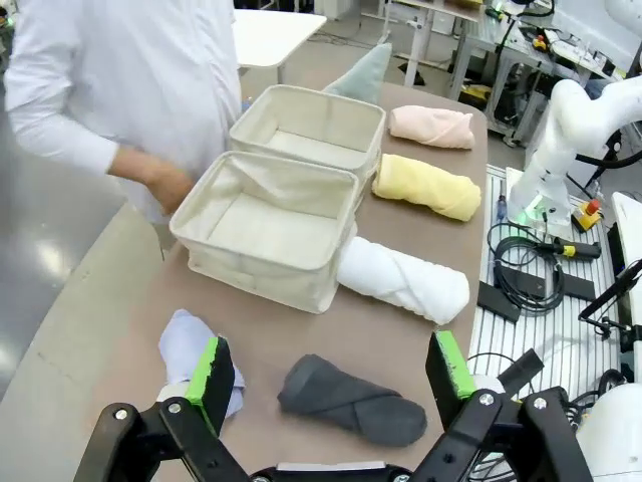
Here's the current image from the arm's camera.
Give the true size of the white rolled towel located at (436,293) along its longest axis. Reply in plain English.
The overall length of the white rolled towel located at (436,293) works out to 0.222 metres.
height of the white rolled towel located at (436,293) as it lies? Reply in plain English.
As it sits, the white rolled towel located at (436,293) is 0.081 metres tall.
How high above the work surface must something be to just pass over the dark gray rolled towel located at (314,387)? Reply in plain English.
Measured up from the work surface, the highest point of the dark gray rolled towel located at (314,387) is at 0.076 metres.
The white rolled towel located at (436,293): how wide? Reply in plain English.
Side to side, the width of the white rolled towel located at (436,293) is about 0.086 metres.
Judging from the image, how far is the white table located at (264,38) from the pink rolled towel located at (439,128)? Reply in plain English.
Going straight from the white table located at (264,38) to the pink rolled towel located at (439,128) covers 0.846 metres.
